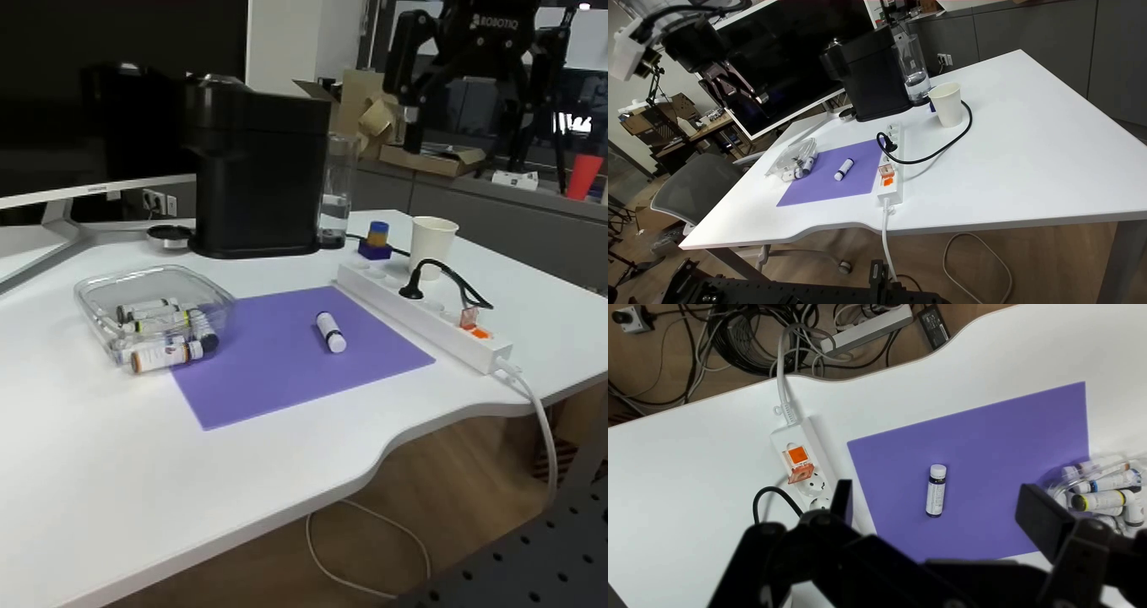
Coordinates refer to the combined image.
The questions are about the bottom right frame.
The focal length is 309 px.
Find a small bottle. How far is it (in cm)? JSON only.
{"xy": [935, 494], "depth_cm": 44.8}
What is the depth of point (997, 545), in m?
0.499
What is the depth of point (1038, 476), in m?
0.452
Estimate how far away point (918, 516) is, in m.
0.486
